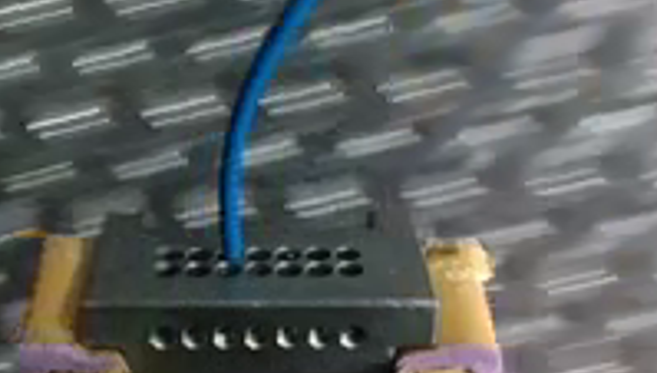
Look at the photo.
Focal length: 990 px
What's the distance to the spot at <203, 107> from the camera position? Answer in millimetres. Digits only.
=> 156
how far apart the spot at <562, 14> and the spot at <470, 196>
Answer in millimetres. Digits only.
=> 33
Tell me how far into the scene the spot at <562, 14> sits, measured from the camera. Answer in millimetres. Digits only.
=> 150
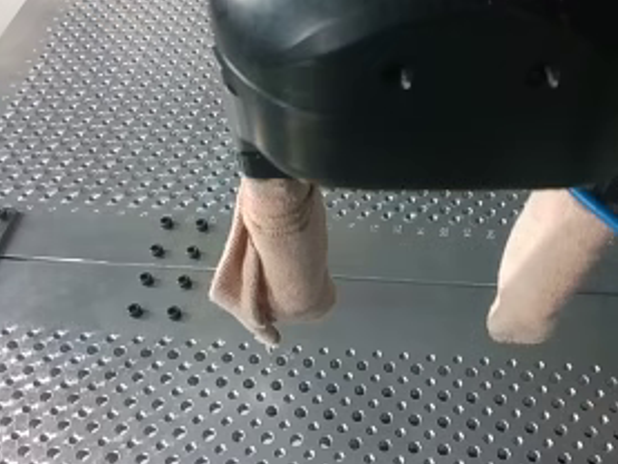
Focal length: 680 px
What's the distance to the spot at <54, 7> from the camera position? Answer in millimetres. Digits only.
=> 835
how far apart the spot at <190, 340> and the spot at <329, 369>
Answer in millimetres. Digits only.
=> 108
Tell me how far into the scene the spot at <117, 97> sits, measured from the camera. Answer in millimetres. Digits only.
=> 721
